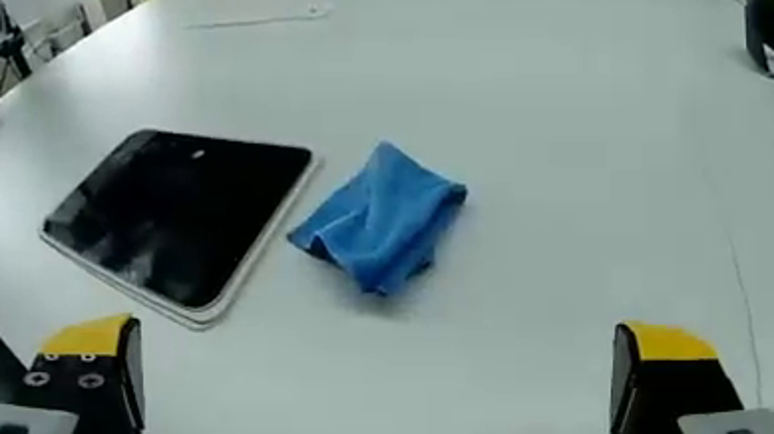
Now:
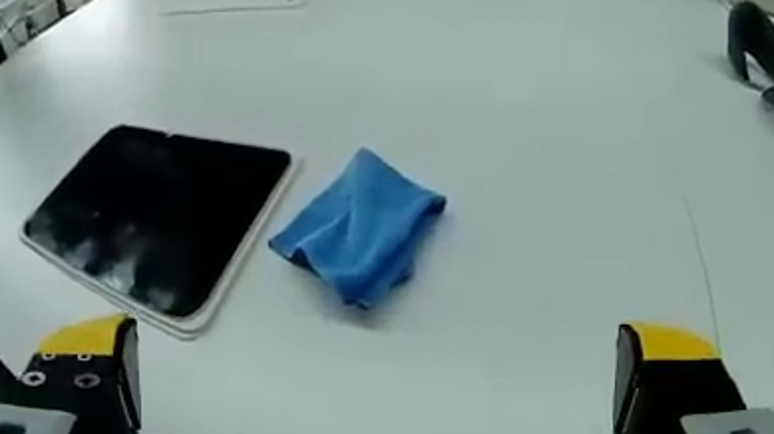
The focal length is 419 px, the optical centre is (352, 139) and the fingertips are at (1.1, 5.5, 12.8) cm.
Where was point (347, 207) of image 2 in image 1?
[366, 200]
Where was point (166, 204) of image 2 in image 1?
[184, 201]
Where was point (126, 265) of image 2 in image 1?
[143, 259]
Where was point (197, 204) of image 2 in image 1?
[217, 199]
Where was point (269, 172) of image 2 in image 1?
[290, 168]
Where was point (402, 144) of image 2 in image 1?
[423, 139]
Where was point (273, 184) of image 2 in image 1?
[293, 179]
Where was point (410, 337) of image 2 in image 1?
[428, 329]
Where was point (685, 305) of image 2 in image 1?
[711, 295]
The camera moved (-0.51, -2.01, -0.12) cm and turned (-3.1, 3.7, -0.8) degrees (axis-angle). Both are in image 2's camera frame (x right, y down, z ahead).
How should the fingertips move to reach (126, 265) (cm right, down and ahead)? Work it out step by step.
In image 1: (143, 259)
Lens distortion: too large to triangulate
Depth ≈ 25.1 cm
Right of the camera ≈ -15.7 cm
Down from the camera ≈ 8.8 cm
From the fingertips = (right, down, depth) − fingertips = (-15.7, 8.8, 25.1) − (1.1, 5.5, 12.8) = (-16.8, 3.3, 12.3) cm
Between the fingers? no
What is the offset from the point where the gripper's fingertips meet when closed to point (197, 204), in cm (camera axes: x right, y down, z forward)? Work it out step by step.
In image 1: (217, 199)
Lens distortion: small
Corrected for the turn = (217, 199) rotated by (3.1, -3.7, 0.8) degrees = (187, 175)
Parallax in y = 175 − 204 = -29 px
Pixels from centre = 175 − 139 = 36 px
Depth = (focal length × move down − pixels from centre × move ahead) / parallax = (419 × (-2.01) − 36 × (-0.12)) / (-29) = (-842.19 − (-4.32)) / (-29) = -837.87 / (-29) = 28.9 cm
Right of the camera ≈ -11.3 cm
Down from the camera ≈ 4.7 cm
From the fingertips = (right, down, depth) − fingertips = (-11.3, 4.7, 28.9) − (1.1, 5.5, 12.8) = (-12.4, -0.8, 16.1) cm
Between the fingers? no
